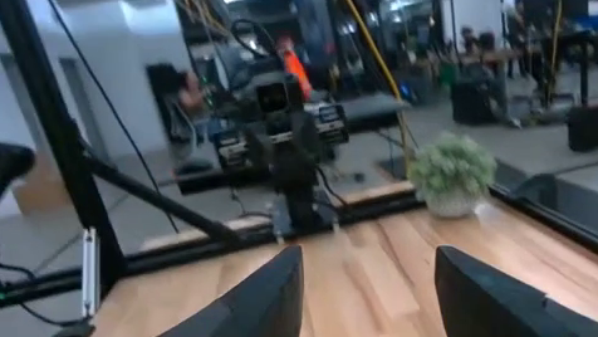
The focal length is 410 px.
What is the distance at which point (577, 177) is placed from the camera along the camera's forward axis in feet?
9.12

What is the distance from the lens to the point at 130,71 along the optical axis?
5.07 meters

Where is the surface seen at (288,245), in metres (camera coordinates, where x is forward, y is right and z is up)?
(0.749, -0.018, -0.143)

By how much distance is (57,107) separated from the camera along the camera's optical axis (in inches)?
27.17

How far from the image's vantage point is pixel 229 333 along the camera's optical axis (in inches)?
2.41

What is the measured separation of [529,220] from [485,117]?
4387 mm

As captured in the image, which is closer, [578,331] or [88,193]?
[578,331]

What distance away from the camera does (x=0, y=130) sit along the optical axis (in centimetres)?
463.8

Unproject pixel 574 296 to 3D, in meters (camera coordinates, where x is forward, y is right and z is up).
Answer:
(0.434, 0.320, -0.148)

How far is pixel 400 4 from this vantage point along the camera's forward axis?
478.3cm

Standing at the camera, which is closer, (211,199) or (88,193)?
(88,193)

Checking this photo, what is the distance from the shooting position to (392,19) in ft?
15.85

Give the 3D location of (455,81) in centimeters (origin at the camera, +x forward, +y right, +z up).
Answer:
(466.7, 183.5, 102.1)

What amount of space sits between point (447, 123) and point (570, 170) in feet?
6.45

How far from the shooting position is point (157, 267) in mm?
777

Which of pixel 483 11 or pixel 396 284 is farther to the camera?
pixel 483 11

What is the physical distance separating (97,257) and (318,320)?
17.09 inches

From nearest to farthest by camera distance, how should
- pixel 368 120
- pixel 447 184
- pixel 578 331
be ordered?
pixel 578 331
pixel 447 184
pixel 368 120

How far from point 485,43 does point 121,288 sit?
4965 millimetres

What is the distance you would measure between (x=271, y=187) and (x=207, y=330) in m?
0.69

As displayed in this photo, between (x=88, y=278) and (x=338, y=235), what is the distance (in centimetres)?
42.9

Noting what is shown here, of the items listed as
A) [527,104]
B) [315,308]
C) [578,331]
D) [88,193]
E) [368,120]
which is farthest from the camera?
[527,104]

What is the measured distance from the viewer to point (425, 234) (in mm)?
670
